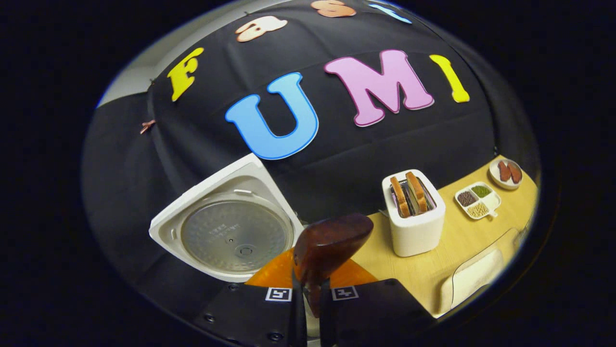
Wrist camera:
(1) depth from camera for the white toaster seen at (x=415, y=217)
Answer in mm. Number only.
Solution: 244
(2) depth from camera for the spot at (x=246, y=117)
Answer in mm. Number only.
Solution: 483
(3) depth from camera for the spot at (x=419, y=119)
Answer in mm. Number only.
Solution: 417
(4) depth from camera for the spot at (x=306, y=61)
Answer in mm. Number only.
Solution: 387
